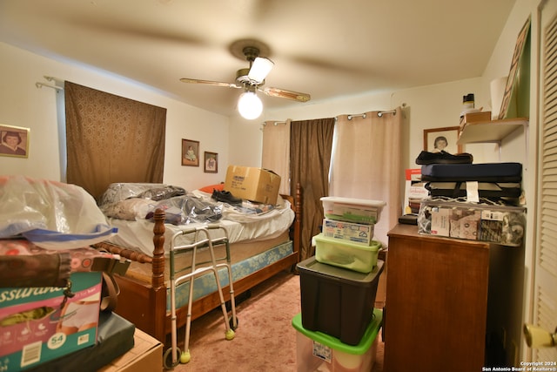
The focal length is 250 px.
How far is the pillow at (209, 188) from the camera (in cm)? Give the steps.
Opposite edges: (198, 189), (224, 183)
Actual size ~ 36.5 cm
Size in pixels = sqrt((224 - 198)**2 + (189 - 183)**2) = 27 px
Distance from the camera = focal length * actual size / size in pixels = 250 * 36.5 / 27 = 338.0 cm
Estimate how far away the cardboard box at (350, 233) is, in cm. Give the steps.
Opposite edges: (322, 228), (373, 235)
Actual size ~ 30.7 cm
Size in pixels = sqrt((373 - 322)**2 + (235 - 228)**2) = 51 px
Distance from the camera = focal length * actual size / size in pixels = 250 * 30.7 / 51 = 150.5 cm
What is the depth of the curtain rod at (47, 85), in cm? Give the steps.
Opposite edges: (35, 84), (63, 88)
Actual size ~ 26.5 cm
Size in pixels = sqrt((63 - 35)**2 + (88 - 84)**2) = 28 px
Distance from the camera = focal length * actual size / size in pixels = 250 * 26.5 / 28 = 236.6 cm
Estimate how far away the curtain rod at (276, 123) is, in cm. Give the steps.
Opposite edges: (262, 124), (287, 121)
Actual size ~ 37.7 cm
Size in pixels = sqrt((287 - 262)**2 + (124 - 121)**2) = 25 px
Distance from the camera = focal length * actual size / size in pixels = 250 * 37.7 / 25 = 377.0 cm
